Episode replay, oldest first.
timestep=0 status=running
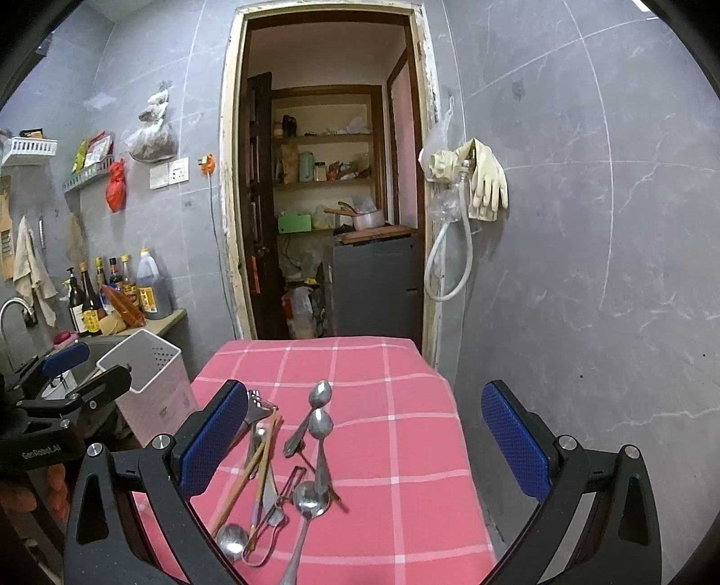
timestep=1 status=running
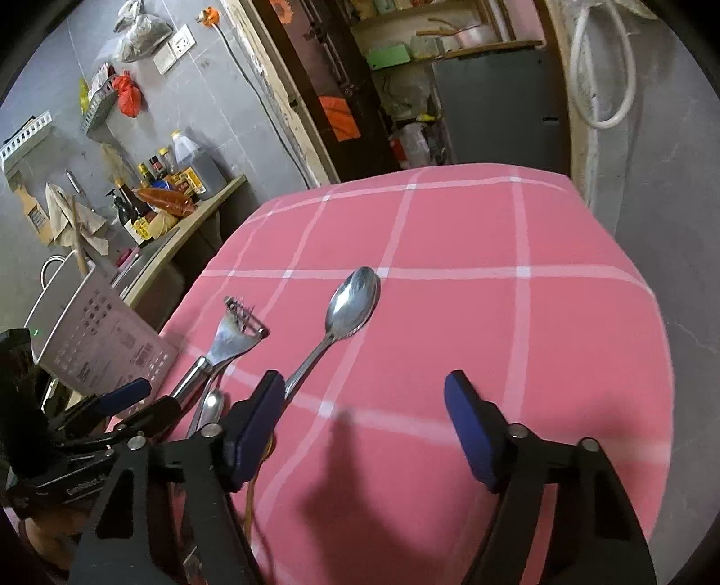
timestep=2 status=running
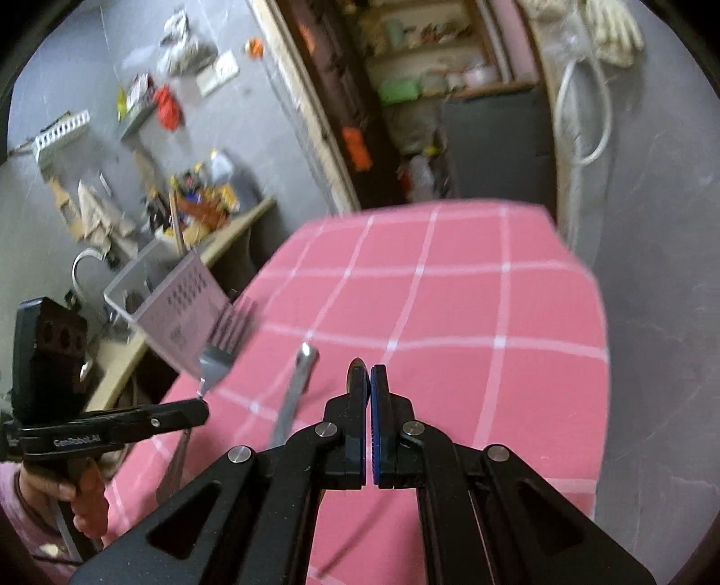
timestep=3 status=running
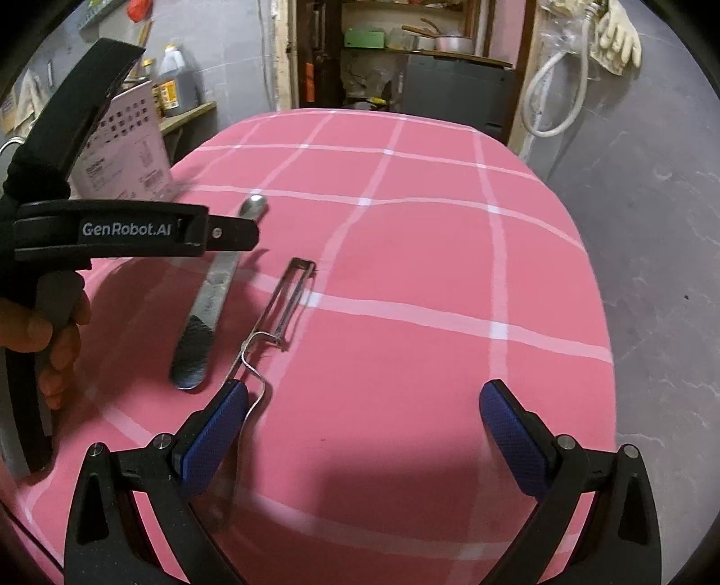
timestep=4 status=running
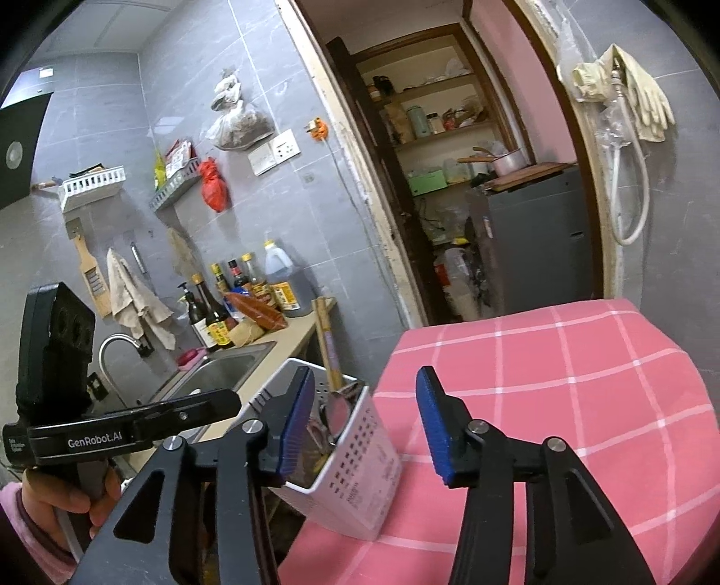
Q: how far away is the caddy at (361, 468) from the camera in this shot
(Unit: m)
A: From the lens, the caddy at (361, 468) is about 0.20m away.
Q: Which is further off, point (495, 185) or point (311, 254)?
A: Of point (495, 185) and point (311, 254), the one farther from the camera is point (495, 185).
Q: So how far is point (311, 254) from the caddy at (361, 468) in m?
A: From point (311, 254) to the caddy at (361, 468) it is 0.73m.
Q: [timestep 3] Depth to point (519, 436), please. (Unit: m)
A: From the lens, point (519, 436) is about 0.07m away.
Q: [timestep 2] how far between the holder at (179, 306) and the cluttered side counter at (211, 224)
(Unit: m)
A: Measured point to point, the holder at (179, 306) and the cluttered side counter at (211, 224) are 0.66m apart.
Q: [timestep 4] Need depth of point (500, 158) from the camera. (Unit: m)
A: Point (500, 158) is at a depth of 1.14m.
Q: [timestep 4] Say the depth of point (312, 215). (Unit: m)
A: From the look of it, point (312, 215) is 0.79m from the camera.
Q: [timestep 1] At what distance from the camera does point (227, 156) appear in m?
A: The picture puts point (227, 156) at a depth of 0.67m.
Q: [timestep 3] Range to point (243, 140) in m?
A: From where the picture was taken, point (243, 140) is about 0.31m away.
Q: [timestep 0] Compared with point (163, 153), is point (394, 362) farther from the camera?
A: no
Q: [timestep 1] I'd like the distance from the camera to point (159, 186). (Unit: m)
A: The z-distance from the camera to point (159, 186) is 0.69m.
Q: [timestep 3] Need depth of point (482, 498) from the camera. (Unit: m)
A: The camera sees point (482, 498) at a depth of 0.08m.
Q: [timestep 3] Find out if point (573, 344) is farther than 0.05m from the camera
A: yes
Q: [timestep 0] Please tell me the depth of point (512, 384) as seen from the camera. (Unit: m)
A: The camera depth at point (512, 384) is 0.72m.
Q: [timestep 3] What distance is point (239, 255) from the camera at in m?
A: The estimated depth of point (239, 255) from the camera is 0.16m.
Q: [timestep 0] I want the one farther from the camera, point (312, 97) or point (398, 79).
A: For point (312, 97) versus point (398, 79), the deeper object is point (312, 97).
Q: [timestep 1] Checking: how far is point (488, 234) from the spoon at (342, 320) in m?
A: Straight-line distance, point (488, 234) to the spoon at (342, 320): 0.12m.
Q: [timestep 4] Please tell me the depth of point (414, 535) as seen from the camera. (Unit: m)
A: Point (414, 535) is at a depth of 0.19m.
